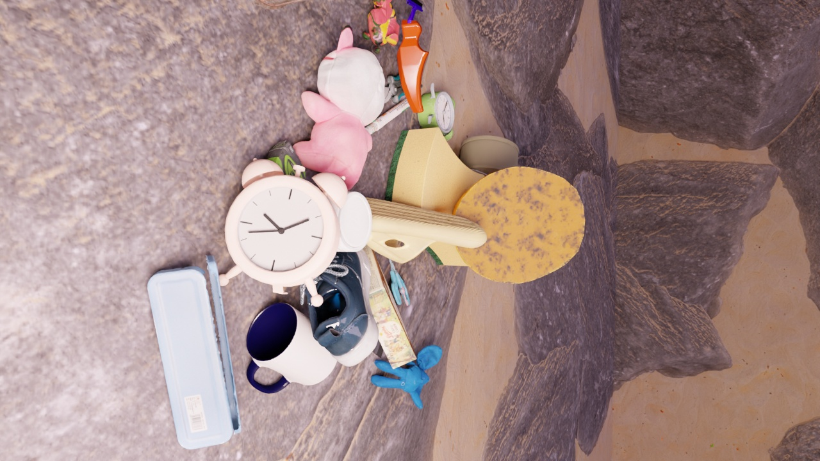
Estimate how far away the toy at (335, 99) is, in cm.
85.7
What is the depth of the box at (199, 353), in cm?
67.1
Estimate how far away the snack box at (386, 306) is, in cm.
90.6
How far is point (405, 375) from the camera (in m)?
1.008
